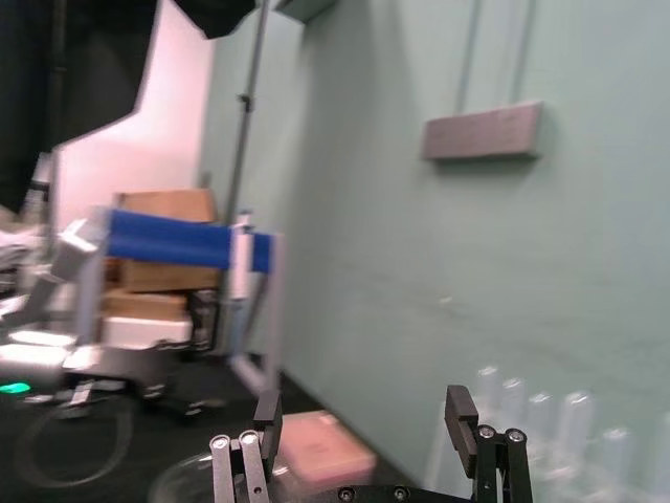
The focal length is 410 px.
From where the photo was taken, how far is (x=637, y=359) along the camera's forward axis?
1.859 feet

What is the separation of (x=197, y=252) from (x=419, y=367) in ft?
1.74

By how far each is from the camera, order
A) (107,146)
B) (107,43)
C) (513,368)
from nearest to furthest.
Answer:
(513,368), (107,43), (107,146)

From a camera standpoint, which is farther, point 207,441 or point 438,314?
point 438,314

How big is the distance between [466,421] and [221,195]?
2.09 meters

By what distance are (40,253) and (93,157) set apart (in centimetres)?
121.2

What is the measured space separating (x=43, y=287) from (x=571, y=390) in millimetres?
697

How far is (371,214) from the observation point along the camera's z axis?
42.54 inches

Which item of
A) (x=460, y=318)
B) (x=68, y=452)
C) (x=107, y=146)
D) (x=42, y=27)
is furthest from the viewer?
(x=107, y=146)

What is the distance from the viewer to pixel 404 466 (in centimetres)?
90.2

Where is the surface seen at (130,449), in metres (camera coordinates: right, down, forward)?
(-0.249, 0.227, 0.486)

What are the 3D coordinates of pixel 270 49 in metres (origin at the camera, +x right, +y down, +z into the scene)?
(-0.292, -0.888, 1.745)

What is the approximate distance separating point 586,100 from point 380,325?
0.62 meters

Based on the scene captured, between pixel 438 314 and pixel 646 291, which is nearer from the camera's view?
pixel 646 291

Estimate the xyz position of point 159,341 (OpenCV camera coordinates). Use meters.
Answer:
(-0.198, 0.091, 0.452)

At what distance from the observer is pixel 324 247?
1254 mm

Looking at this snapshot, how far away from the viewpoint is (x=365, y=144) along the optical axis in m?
1.13

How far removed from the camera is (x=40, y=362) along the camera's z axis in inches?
14.56

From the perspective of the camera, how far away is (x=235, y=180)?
3.994 ft

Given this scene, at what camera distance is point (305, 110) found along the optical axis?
1434 millimetres

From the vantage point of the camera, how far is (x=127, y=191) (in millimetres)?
2334

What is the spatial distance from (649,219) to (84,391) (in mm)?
725

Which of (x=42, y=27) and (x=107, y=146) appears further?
(x=107, y=146)
